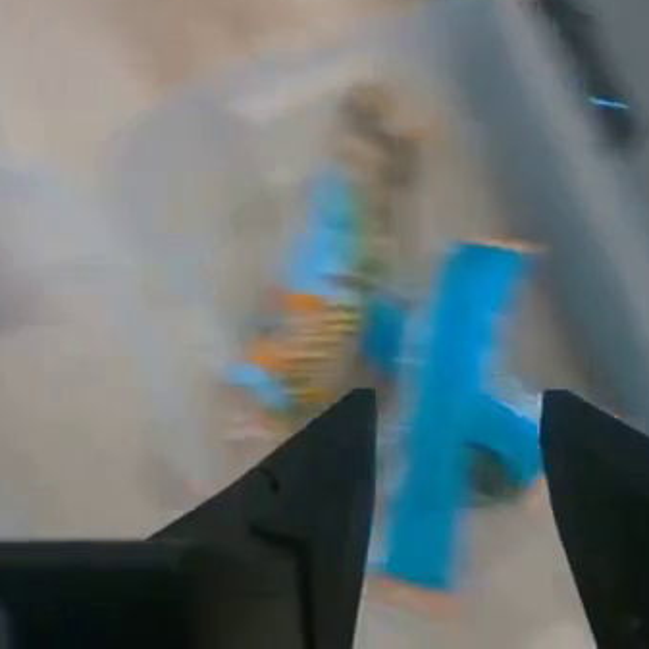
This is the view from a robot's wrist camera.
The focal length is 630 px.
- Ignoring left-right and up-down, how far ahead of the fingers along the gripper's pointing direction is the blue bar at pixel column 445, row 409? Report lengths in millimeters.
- 89 millimeters in the pointing direction.
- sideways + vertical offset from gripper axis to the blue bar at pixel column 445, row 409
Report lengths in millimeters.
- You'd move 5 millimeters right and 51 millimeters down.
